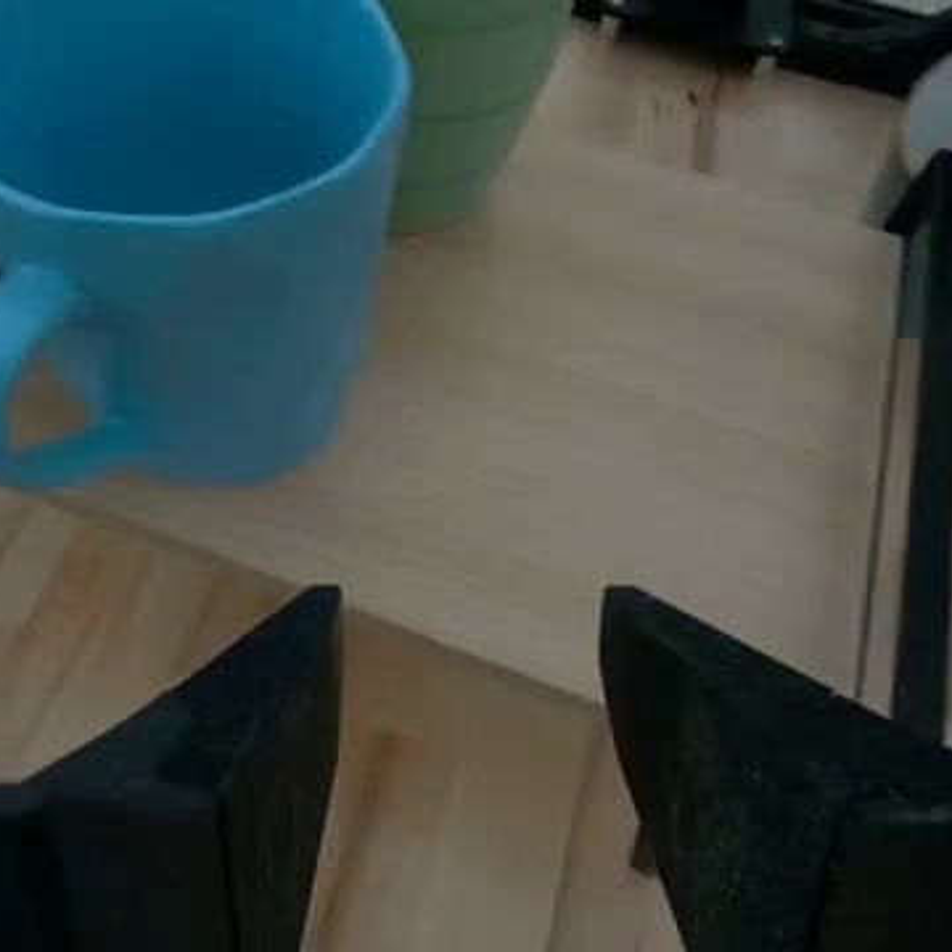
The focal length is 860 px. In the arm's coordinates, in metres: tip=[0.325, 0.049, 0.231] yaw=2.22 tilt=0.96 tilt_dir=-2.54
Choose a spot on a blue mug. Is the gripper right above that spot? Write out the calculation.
Blue mug: at (178, 226)
Where the gripper would land: (391, 916)
Error right in the picture: about -0.046 m
Error up in the picture: about 0.060 m
Picture right, in the arm's axes = (cos(yaw), sin(yaw)) = (cos(2.22), sin(2.22)) = (-0.605, 0.797)
Picture up, in the arm's axes = (-sin(yaw), cos(yaw)) = (-0.797, -0.605)
Move = error right * picture right + error up * picture up = -0.046 * (-0.605, 0.797) + 0.060 * (-0.797, -0.605) = (-0.020, -0.073) m
Target = tip + move = (0.325, 0.049) + (-0.020, -0.073) = (0.305, -0.024) m
Distance to move = sqrt((-0.020)^2 + (-0.073)^2) = 0.076 m
Lined up (within 0.02 m)? 0.076 >= 0.02, so no
